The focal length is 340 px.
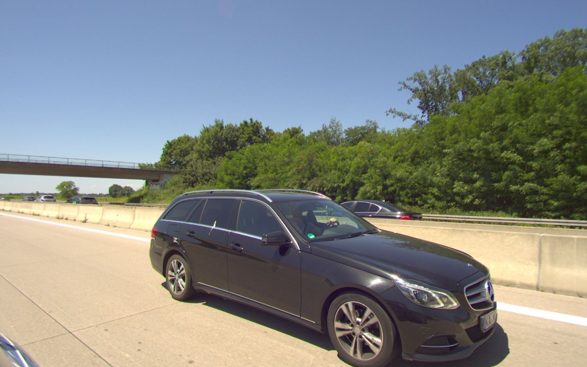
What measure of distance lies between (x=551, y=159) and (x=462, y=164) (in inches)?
231

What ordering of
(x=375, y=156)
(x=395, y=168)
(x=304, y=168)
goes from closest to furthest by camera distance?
(x=395, y=168), (x=375, y=156), (x=304, y=168)

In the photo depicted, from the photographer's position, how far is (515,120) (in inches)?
971

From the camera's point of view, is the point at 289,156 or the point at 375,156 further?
the point at 289,156

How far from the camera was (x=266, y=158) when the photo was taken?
49584 mm

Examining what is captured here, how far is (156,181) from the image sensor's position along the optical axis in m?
67.1

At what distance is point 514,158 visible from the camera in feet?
78.3

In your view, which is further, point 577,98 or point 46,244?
point 577,98

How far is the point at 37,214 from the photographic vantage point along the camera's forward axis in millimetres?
24234

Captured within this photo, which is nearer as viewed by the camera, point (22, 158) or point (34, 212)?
point (34, 212)

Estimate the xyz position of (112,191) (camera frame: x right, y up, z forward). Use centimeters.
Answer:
(-361, -15, 684)

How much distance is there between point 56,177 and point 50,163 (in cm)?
402

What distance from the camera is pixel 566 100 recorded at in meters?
23.7

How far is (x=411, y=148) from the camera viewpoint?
32.3 meters

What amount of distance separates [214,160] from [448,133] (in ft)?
138

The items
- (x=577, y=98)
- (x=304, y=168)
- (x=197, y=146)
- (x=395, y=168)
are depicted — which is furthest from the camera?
(x=197, y=146)

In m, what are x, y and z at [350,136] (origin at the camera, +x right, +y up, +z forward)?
(12.54, 10.03, 76.06)

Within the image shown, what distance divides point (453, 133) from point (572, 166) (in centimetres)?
804

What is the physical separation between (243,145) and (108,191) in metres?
56.1

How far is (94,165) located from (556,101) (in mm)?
67424

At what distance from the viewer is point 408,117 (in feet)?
237

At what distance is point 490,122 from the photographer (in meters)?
26.4

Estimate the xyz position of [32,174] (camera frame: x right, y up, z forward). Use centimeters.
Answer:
(-4120, 136, 5410)
